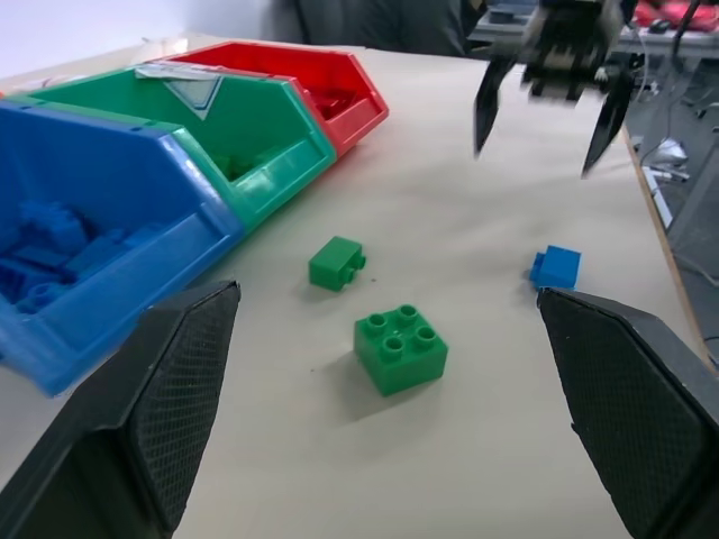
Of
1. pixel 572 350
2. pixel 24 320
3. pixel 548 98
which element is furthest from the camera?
pixel 548 98

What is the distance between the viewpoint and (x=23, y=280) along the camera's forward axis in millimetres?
217

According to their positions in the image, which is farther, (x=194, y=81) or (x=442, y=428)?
(x=194, y=81)

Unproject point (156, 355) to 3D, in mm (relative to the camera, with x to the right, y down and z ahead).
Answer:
(-29, 12, 64)

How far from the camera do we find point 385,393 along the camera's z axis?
189 millimetres

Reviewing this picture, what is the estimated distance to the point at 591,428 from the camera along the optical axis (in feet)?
0.258

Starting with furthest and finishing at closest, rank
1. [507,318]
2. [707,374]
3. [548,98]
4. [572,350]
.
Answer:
[548,98], [507,318], [572,350], [707,374]

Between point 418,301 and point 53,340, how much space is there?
164 mm

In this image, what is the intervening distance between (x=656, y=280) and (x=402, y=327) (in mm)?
167

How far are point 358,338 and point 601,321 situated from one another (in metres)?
0.133

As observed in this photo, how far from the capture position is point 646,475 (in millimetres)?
65

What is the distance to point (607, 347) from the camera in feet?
0.246

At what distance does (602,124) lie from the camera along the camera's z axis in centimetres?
29.7

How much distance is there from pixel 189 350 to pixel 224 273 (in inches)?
7.73

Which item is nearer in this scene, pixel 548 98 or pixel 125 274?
pixel 125 274

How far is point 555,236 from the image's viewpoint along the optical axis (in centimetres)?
28.9

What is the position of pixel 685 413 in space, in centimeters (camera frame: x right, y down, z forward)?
(4.4, 1.9, 5.8)

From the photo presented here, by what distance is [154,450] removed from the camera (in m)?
0.061

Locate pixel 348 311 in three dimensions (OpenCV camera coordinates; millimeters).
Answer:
(-6, 21, 234)

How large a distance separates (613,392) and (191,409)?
2.74 inches

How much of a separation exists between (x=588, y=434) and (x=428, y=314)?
15.2 centimetres

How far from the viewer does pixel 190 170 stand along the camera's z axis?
0.727 ft

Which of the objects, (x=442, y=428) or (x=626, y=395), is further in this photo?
(x=442, y=428)
